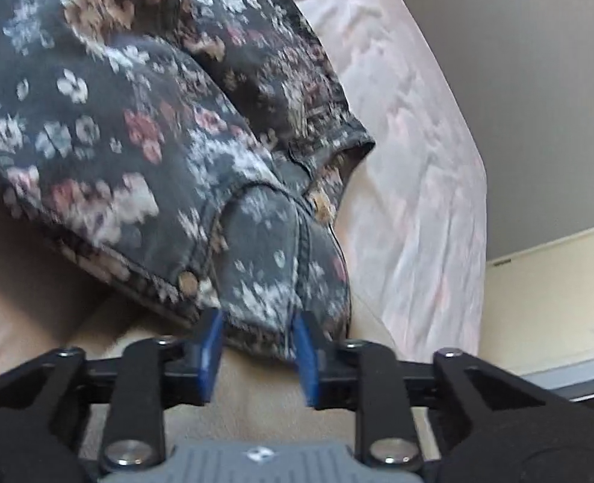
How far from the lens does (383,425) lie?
0.067 meters

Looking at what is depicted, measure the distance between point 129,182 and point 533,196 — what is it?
216.8cm

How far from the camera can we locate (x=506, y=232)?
210.8 cm

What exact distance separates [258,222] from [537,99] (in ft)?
6.357

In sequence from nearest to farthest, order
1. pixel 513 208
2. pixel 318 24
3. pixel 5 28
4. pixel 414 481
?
pixel 414 481, pixel 5 28, pixel 318 24, pixel 513 208

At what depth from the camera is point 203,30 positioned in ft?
1.020

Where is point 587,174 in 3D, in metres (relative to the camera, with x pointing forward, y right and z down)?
(1.797, 1.391, -0.290)

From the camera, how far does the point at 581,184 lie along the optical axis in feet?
6.011

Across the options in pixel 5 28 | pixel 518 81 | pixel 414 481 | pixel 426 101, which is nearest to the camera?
pixel 414 481

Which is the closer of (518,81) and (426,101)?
(426,101)

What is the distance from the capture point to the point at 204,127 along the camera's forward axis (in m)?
0.257

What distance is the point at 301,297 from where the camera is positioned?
229mm

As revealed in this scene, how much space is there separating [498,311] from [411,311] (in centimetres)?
161.7

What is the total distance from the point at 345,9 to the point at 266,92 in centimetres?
38.4

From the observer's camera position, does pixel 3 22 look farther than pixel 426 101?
No

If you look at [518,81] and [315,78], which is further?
[518,81]

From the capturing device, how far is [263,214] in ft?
0.762

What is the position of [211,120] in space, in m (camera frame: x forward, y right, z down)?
(0.265, -0.052, -0.074)

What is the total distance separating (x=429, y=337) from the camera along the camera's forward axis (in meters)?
0.558

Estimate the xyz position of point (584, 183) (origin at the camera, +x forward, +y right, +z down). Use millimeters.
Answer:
(1825, 1384, -253)

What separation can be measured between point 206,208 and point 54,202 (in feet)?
0.243

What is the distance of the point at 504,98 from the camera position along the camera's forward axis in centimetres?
176.5

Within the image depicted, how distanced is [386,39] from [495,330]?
58.28 inches
